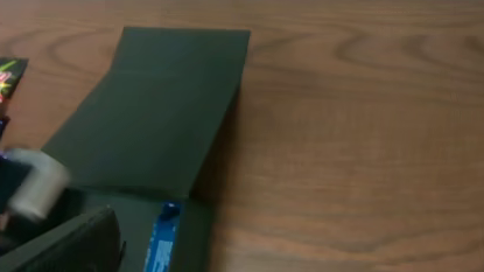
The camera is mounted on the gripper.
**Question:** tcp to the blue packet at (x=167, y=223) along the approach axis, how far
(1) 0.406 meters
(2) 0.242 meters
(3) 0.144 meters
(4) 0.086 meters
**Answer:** 2

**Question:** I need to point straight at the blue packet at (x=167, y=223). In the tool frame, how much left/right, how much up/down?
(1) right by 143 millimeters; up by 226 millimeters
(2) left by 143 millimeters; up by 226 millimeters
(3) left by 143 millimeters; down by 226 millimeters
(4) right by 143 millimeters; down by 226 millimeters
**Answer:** 3

